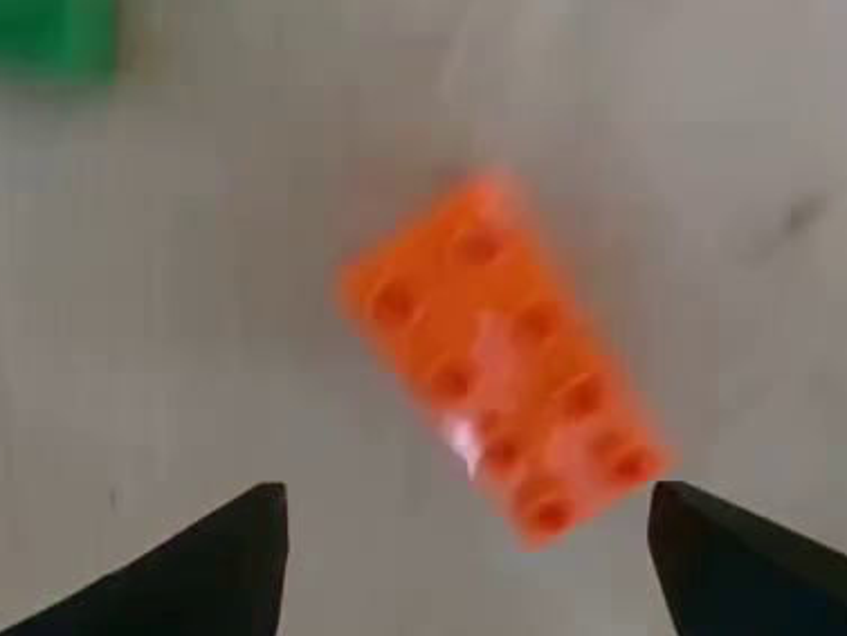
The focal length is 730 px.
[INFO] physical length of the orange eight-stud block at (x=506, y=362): 60 mm
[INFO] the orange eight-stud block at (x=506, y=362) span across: 30 mm
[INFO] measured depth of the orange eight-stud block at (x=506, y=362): 120 mm
